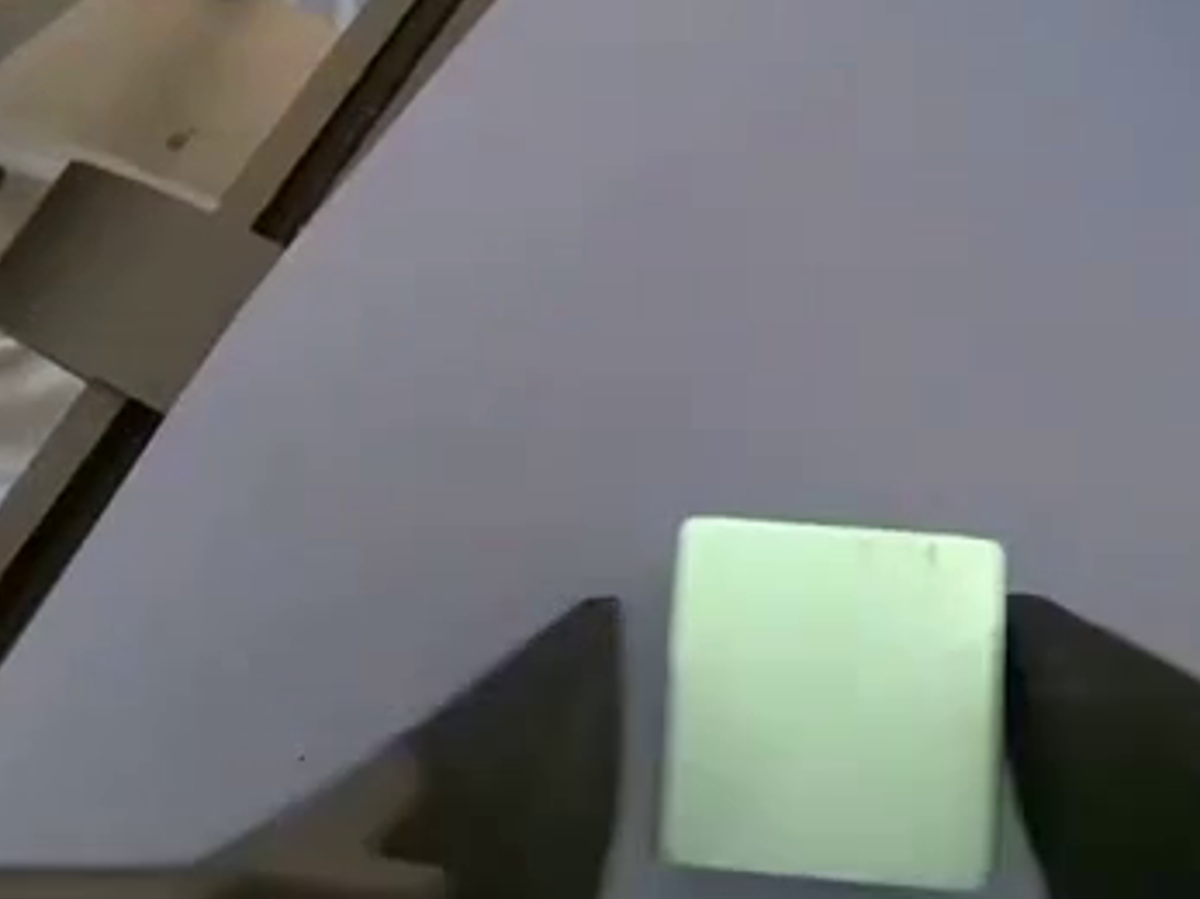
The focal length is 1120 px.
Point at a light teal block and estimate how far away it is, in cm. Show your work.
Position in the image: (842, 620)
Edge pixels: (822, 877), (846, 532)
Size in the image = sqrt((846 - 822)**2 + (877 - 532)**2) = 346 px
Actual size ~ 3.0 cm
Depth = focal length * actual size / size in the image = 1120 * 3.0 / 346 = 9.7 cm
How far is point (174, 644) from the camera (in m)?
0.132
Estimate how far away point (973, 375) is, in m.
0.139
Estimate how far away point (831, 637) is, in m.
0.100
